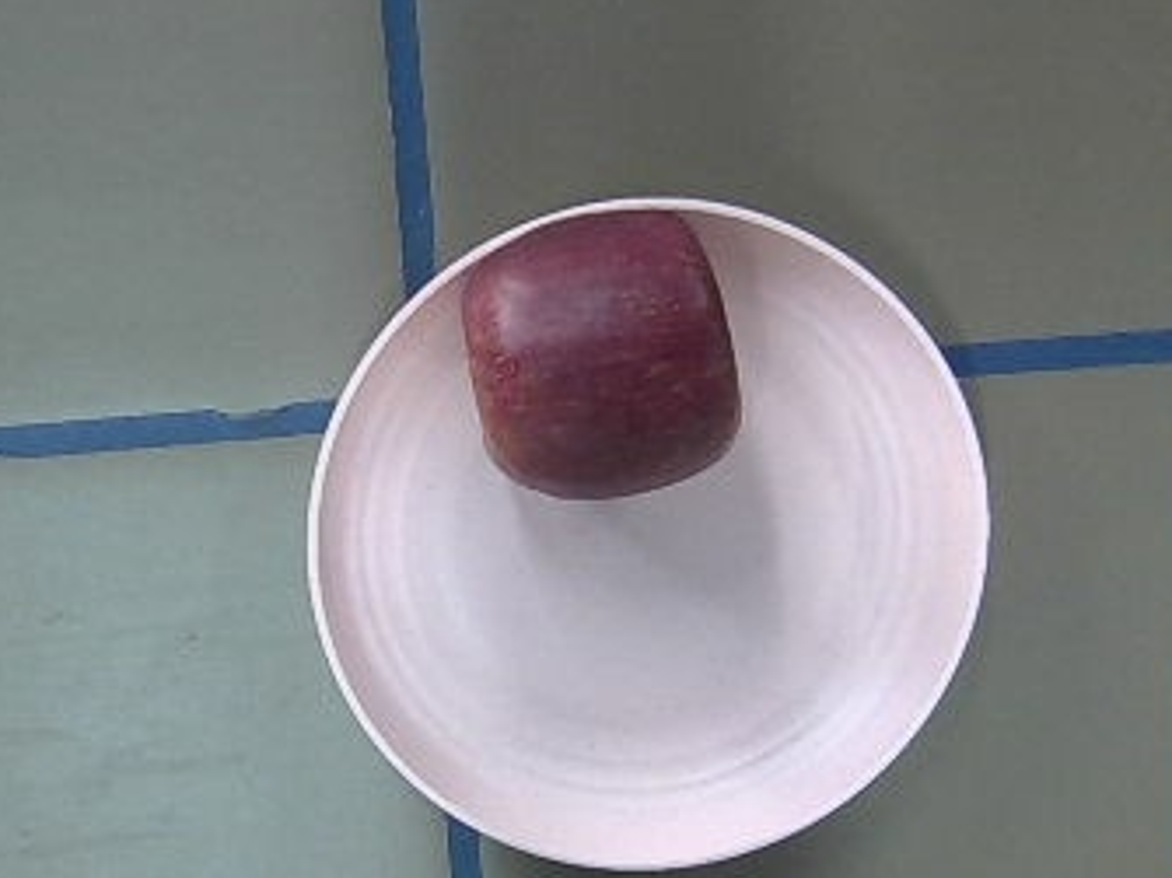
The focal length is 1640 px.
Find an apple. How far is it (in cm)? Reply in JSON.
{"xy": [603, 355], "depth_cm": 40.3}
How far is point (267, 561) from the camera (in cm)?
49.5
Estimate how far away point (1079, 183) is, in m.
0.476
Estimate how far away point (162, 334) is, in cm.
47.9
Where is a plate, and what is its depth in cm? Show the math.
Location: (669, 711)
Opposite edges: (309, 536), (988, 536)
Apparent size = 988 - 309 = 679 px
True size: about 19.5 cm
Distance from the camera = focal length * true size / apparent size = 1640 * 19.5 / 679 = 47.1 cm
